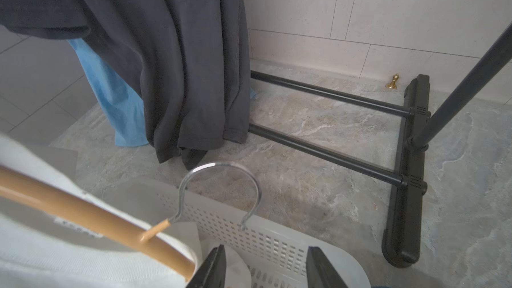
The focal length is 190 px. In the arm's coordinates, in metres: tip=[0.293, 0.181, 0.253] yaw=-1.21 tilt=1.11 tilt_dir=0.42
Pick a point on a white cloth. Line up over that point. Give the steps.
White cloth: pixel (61, 267)
Spot straight below the gripper: (284, 286)
Error right in the image: about -0.133 m
Error up in the image: about -0.002 m
Image right, in the arm's axes = (cos(yaw), sin(yaw)) = (cos(-1.21), sin(-1.21)) = (0.353, -0.936)
Image up, in the arm's axes = (-sin(yaw), cos(yaw)) = (0.936, 0.353)
Move = error right * image right + error up * image up = -0.133 * (0.353, -0.936) + (-0.002) * (0.936, 0.353) = (-0.049, 0.124) m
Target = tip + move = (0.293, 0.181) + (-0.049, 0.124) = (0.244, 0.305) m
Length of the move = sqrt((-0.049)^2 + 0.124^2) = 0.133 m
Lined up before the move (within 0.02 m)? 0.133 >= 0.02, so no
